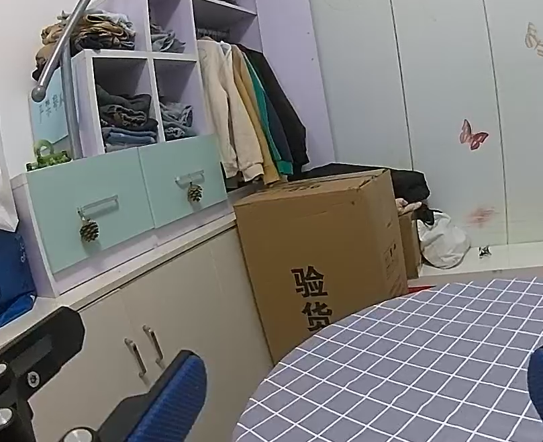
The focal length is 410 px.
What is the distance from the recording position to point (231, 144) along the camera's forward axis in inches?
56.99

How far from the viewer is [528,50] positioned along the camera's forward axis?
135.9 centimetres

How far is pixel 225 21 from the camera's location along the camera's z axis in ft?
5.79

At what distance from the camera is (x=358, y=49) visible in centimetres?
170.0

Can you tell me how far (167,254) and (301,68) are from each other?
1092 millimetres

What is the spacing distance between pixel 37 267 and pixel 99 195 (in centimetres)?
24.5

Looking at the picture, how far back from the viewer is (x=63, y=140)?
1.07m

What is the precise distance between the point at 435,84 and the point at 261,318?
1.17m

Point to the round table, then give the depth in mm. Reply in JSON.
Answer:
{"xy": [431, 392], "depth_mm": 391}

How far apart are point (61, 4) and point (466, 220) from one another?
1.89 metres

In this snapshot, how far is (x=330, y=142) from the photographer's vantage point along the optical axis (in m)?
1.80

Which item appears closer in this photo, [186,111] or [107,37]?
[107,37]

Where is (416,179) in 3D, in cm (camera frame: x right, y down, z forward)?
(58.2, -17.2, 160.2)

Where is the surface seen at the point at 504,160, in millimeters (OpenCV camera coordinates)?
(961, -267, 1524)

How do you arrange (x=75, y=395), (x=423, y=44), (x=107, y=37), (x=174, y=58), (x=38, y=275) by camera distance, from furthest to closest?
(x=423, y=44) > (x=174, y=58) > (x=107, y=37) > (x=38, y=275) > (x=75, y=395)

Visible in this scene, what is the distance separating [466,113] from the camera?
155.5 centimetres

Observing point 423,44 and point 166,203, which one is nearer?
point 166,203

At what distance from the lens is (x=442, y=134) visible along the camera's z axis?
162.6 cm
